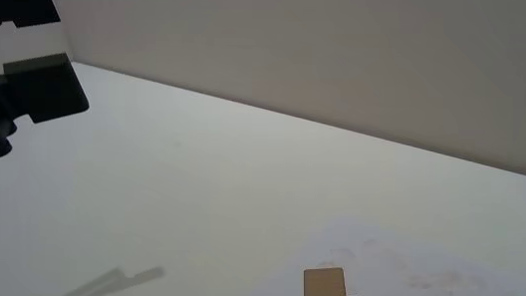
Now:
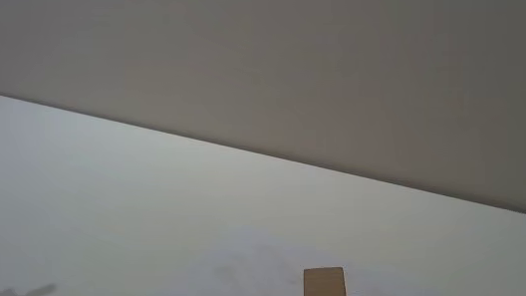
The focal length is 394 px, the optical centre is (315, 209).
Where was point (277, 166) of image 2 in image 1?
[387, 149]
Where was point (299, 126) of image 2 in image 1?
[417, 104]
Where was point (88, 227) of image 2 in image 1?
[190, 207]
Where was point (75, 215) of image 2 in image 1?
[176, 193]
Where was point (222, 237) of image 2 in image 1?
[339, 228]
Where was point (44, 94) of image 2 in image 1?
[135, 65]
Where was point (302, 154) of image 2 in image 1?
[416, 137]
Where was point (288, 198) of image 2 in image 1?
[407, 187]
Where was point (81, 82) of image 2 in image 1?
[173, 53]
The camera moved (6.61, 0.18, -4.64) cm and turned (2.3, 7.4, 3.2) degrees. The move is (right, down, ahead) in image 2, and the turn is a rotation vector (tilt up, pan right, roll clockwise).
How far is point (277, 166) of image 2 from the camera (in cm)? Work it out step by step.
Same point in image 1: (387, 149)
Lens distortion: small
With the camera's turn undone = (387, 149) rotated by (-2.3, -7.4, -3.2) degrees = (332, 163)
Disparity in x = 332 - 277 = 55 px
Pixels from centre = 332 - 315 = 17 px
Depth = (focal length · move right - pixels from centre · move ahead) / disparity = (394 · 6.61 - 17 · (-4.64)) / 55 = (2604.34 - (-78.88)) / 55 = 2683.22 / 55 = 48.8 cm
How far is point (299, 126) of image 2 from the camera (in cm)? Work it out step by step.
Same point in image 1: (417, 104)
Lens distortion: small
With the camera's turn undone = (417, 104) rotated by (-2.3, -7.4, -3.2) degrees = (358, 119)
Disparity in x = 358 - 299 = 59 px
Pixels from centre = 358 - 315 = 43 px
Depth = (focal length · move right - pixels from centre · move ahead) / disparity = (394 · 6.61 - 43 · (-4.64)) / 59 = (2604.34 - (-199.52)) / 59 = 2803.86 / 59 = 47.5 cm
